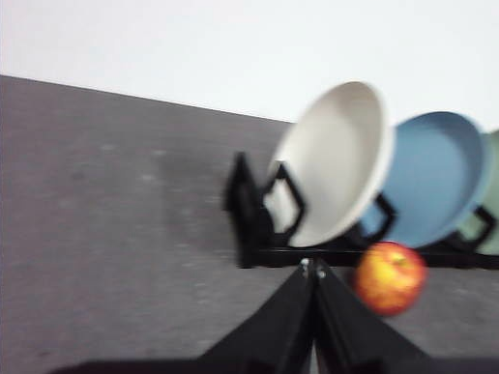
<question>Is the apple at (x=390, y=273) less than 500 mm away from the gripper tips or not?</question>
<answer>Yep</answer>
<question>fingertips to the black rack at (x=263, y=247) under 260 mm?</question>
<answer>Nope</answer>
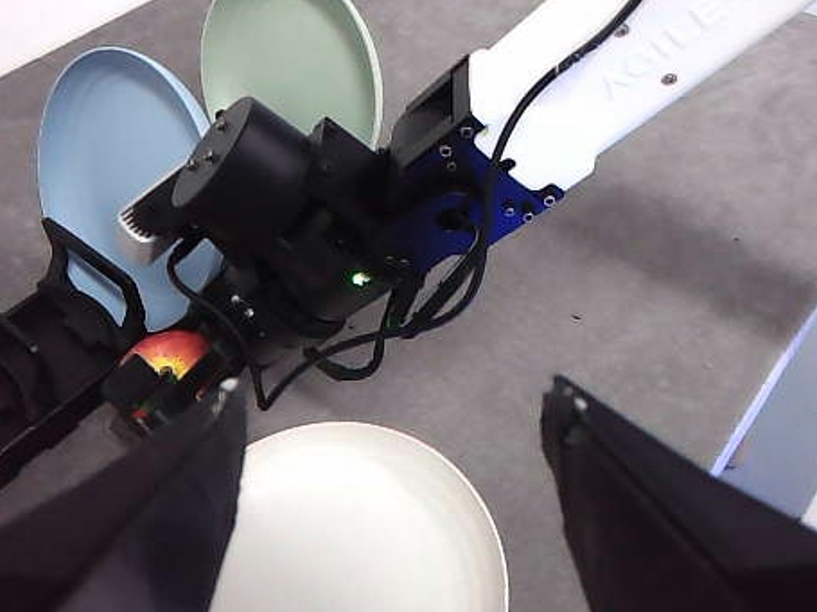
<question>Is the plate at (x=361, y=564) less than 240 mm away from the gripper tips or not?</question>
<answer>Nope</answer>
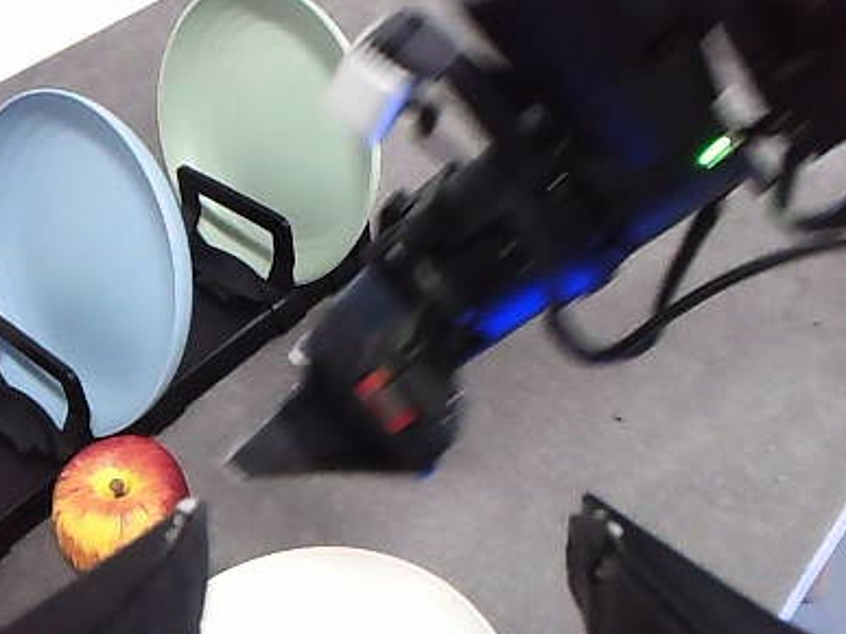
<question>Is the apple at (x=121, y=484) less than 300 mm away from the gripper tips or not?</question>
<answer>Nope</answer>
